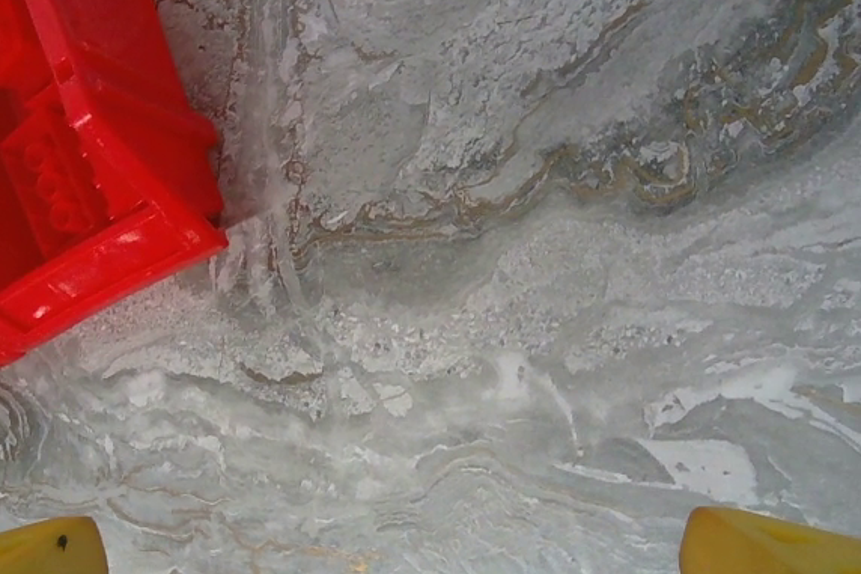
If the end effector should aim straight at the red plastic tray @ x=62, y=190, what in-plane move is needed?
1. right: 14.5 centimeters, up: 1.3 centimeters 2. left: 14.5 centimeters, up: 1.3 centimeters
2
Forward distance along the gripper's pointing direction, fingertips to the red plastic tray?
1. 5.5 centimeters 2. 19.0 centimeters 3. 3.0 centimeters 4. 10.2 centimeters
2
